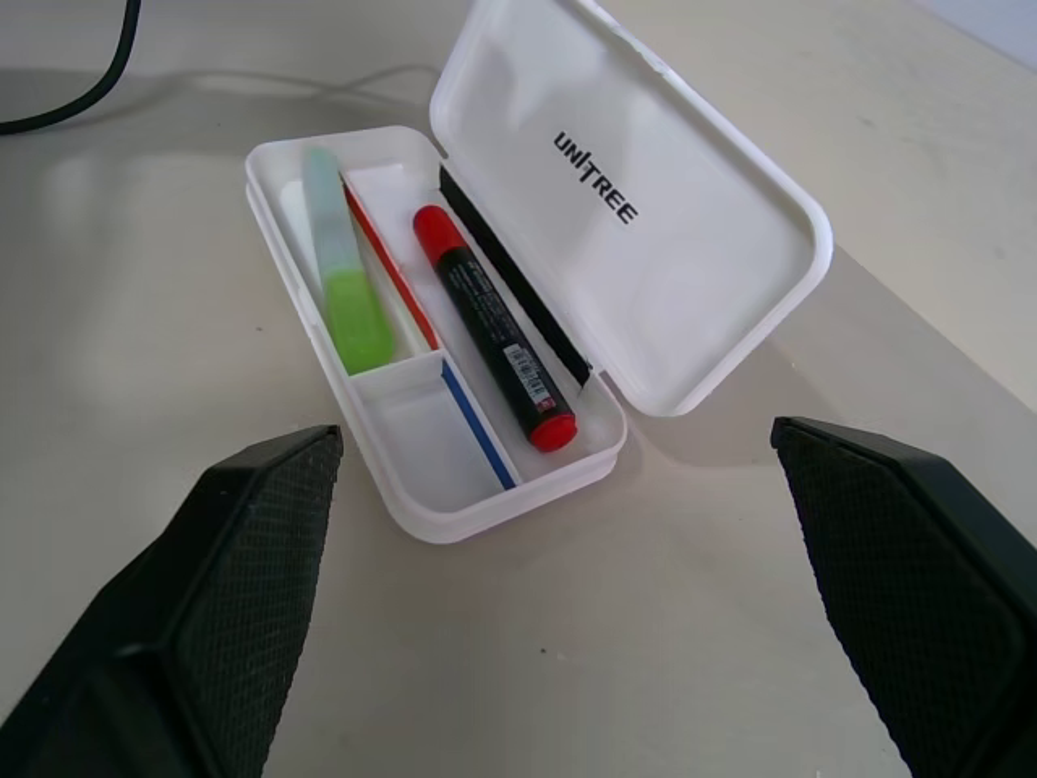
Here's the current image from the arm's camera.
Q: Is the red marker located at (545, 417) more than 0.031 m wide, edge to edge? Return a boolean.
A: False
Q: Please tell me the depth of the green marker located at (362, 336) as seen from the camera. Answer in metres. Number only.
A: 0.23
